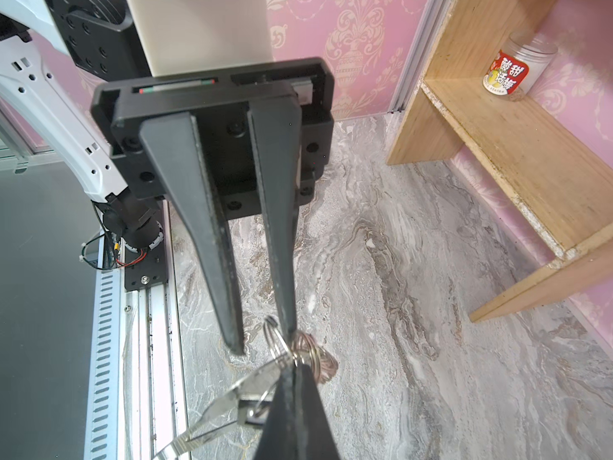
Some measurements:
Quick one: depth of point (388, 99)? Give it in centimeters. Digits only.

90.9

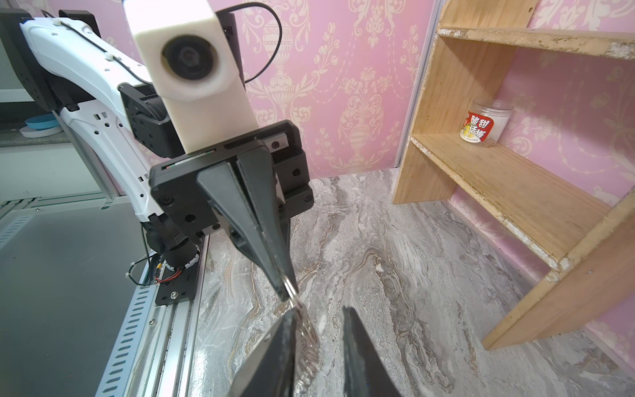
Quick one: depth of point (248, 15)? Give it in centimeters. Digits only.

56.9

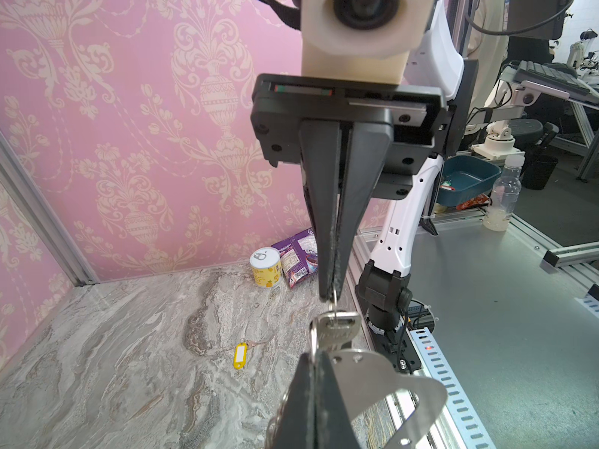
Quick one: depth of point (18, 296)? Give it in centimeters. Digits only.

60.8

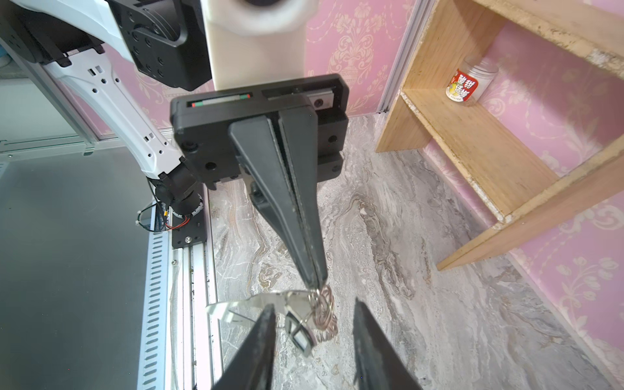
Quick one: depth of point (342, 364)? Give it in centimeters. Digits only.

40.5

